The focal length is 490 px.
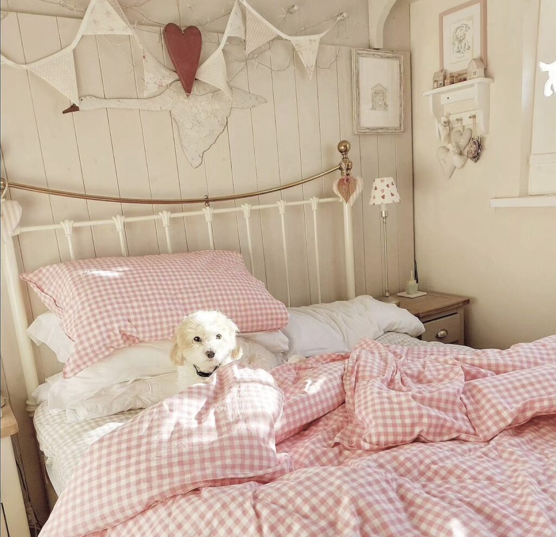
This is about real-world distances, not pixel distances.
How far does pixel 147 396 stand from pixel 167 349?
0.50ft

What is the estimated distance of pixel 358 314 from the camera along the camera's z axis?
201 centimetres

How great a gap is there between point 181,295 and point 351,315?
76cm

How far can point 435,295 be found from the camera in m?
2.53

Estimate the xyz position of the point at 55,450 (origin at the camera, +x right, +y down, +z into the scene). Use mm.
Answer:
(-582, 477, 1272)

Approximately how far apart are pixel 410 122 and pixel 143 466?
2.27 meters

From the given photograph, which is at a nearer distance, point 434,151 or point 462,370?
point 462,370

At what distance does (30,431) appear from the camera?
1724mm

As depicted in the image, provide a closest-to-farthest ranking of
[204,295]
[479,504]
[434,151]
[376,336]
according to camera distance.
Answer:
1. [479,504]
2. [204,295]
3. [376,336]
4. [434,151]

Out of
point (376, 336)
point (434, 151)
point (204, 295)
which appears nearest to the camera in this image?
point (204, 295)

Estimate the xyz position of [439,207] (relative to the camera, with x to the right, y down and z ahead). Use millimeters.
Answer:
(849, -321, 2553)

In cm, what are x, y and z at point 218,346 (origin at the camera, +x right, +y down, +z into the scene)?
(-16, 21, 133)

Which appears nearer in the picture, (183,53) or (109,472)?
(109,472)

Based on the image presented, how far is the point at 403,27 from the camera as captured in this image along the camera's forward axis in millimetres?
2516

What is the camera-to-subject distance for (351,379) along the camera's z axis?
128 centimetres

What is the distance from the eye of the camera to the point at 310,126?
2285 millimetres

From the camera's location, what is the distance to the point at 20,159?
1.66 metres

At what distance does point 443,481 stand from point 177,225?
1.41m

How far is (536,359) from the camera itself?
1287 mm

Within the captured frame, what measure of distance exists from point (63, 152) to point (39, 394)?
33.2 inches

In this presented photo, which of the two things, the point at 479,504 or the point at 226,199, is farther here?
the point at 226,199

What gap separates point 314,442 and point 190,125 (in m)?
1.36

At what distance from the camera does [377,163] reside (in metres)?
2.52
